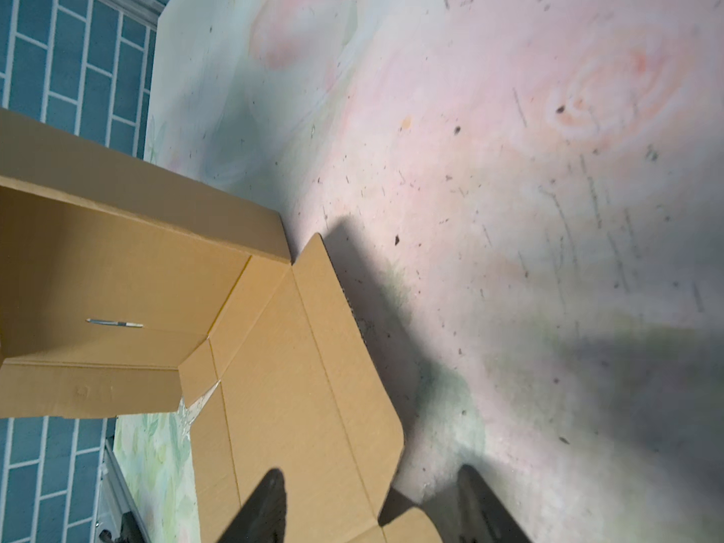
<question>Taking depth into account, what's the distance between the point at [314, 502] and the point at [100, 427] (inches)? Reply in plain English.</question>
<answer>Straight-line distance, the point at [314, 502] to the point at [100, 427]: 26.0 in.</answer>
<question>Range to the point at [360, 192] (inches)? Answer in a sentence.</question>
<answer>The distance from the camera to the point at [360, 192] is 7.9 in.</answer>
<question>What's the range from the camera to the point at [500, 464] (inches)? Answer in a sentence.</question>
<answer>The camera sees the point at [500, 464] at a depth of 5.1 in.</answer>
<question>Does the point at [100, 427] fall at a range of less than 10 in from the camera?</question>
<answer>No</answer>
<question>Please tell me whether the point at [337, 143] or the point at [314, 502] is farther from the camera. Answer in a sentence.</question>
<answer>In terms of distance to the camera, between the point at [337, 143] and the point at [314, 502] the larger belongs to the point at [337, 143].</answer>
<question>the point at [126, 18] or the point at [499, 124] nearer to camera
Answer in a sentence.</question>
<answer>Comparing how far the point at [126, 18] and the point at [499, 124] are from the camera, the nearer is the point at [499, 124].</answer>
